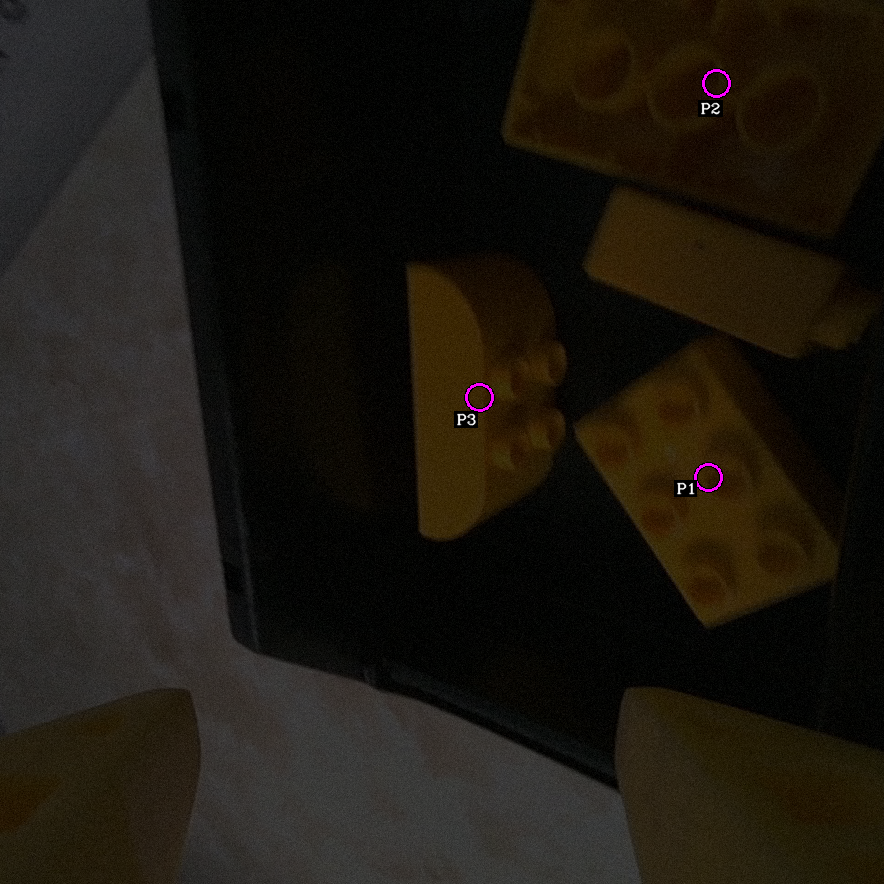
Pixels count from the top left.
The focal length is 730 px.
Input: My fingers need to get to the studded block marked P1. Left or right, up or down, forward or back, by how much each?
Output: Right by 5.7 cm, up by 0.9 cm, forward by 5.1 cm
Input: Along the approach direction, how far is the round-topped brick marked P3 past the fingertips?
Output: 7.5 cm
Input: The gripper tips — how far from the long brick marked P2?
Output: 10.6 cm
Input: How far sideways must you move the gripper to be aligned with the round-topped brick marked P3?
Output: Right by 1.6 cm
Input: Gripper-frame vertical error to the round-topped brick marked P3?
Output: Up by 1.5 cm
